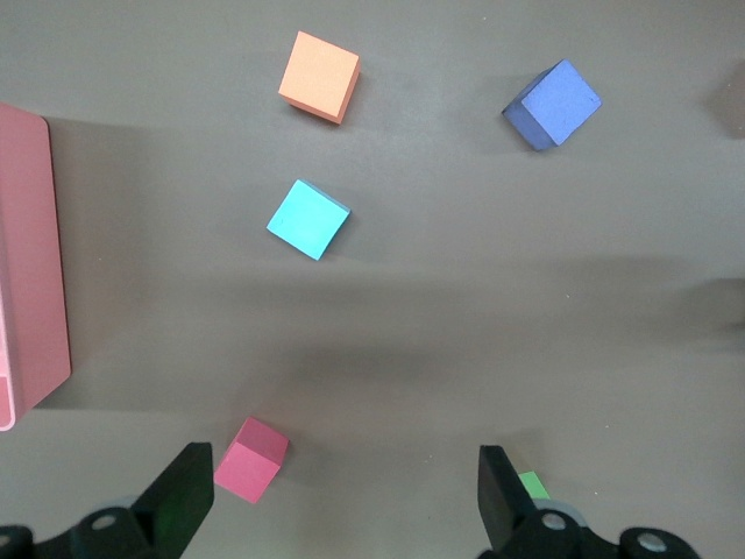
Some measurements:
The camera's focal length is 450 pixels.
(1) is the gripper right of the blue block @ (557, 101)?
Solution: no
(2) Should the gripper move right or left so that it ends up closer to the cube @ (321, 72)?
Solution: left
